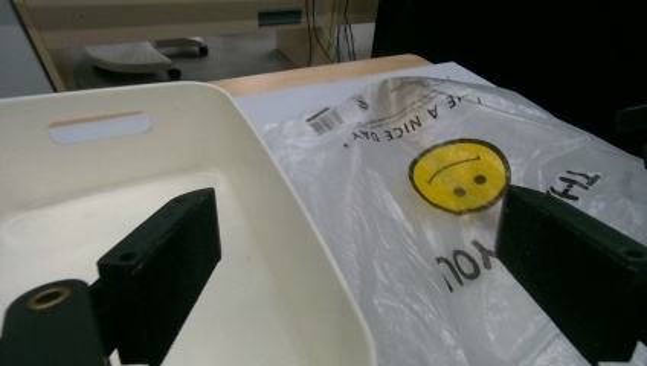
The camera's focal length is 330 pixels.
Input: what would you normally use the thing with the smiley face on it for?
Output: carrying shopping or other items
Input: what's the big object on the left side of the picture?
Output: it's an off-white plastic bin with a handle slot.
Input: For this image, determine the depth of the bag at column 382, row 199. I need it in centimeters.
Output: 32.9 cm
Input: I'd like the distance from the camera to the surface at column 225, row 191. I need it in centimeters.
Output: 31.0 cm
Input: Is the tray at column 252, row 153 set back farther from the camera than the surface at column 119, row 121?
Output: no
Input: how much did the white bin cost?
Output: can't tell from the photo
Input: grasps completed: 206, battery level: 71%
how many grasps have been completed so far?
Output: 206 grasps
